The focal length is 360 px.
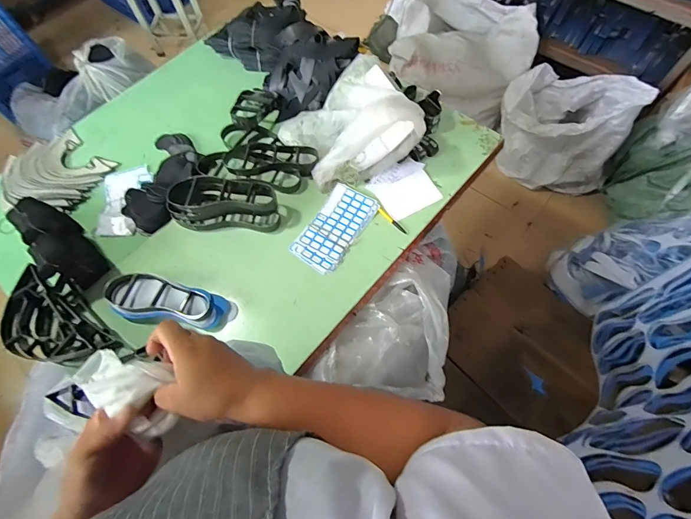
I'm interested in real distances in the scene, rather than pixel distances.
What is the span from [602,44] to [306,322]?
1.736 m

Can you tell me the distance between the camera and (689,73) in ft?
4.270

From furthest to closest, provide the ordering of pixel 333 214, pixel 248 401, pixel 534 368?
pixel 534 368 → pixel 333 214 → pixel 248 401

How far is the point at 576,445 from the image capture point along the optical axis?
0.831 metres

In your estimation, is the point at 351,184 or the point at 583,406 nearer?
the point at 351,184

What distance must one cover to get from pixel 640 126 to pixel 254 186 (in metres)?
1.513

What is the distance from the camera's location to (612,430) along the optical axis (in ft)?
2.752

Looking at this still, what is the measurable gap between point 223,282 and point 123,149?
547 mm

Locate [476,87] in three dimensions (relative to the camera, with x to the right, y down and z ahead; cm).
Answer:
(60.4, -79.3, 165.5)

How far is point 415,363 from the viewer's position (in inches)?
38.42

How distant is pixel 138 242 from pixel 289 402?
776 millimetres

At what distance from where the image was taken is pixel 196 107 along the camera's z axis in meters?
1.168

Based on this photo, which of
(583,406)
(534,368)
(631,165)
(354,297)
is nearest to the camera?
(354,297)

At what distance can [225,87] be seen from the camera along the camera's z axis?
1200 millimetres

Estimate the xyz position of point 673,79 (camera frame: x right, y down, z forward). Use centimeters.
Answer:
(124.2, -68.1, 135.6)

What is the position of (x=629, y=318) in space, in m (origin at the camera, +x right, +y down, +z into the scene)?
(0.801, 0.168, 1.011)

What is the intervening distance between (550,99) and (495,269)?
80.8 centimetres

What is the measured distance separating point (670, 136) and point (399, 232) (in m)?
1.112

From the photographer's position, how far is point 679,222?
1168 mm

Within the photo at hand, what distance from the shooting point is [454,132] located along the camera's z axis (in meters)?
1.036

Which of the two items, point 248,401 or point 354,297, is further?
point 354,297

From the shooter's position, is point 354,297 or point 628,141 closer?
point 354,297

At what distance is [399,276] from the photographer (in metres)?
0.897
